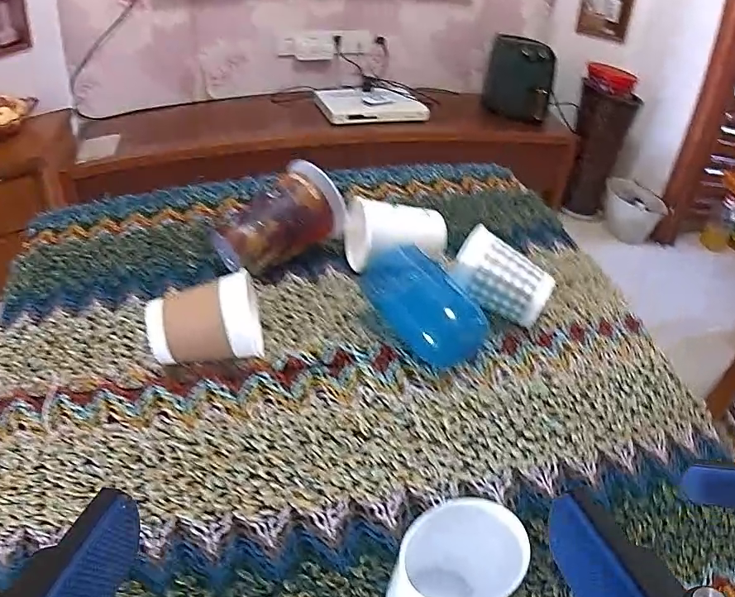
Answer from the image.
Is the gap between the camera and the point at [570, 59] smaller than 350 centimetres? Yes.
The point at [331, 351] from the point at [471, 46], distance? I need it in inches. Approx. 69.5 inches.
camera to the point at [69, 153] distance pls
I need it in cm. Approx. 132.4 centimetres.
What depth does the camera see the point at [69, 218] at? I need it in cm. Approx. 55.7 centimetres.
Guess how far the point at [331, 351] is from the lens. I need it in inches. Approx. 16.7 inches.
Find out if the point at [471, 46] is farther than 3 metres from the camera No.
